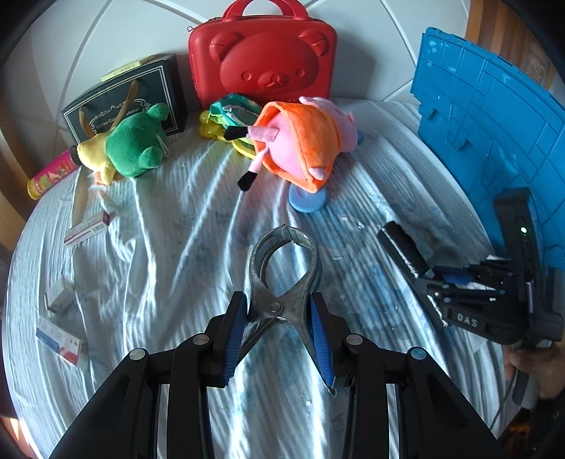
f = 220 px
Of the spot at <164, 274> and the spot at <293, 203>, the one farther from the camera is the spot at <293, 203>.
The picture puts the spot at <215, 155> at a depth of 339 millimetres.
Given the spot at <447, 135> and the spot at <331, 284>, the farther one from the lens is the spot at <447, 135>.
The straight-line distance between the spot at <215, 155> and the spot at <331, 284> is 275 millimetres.
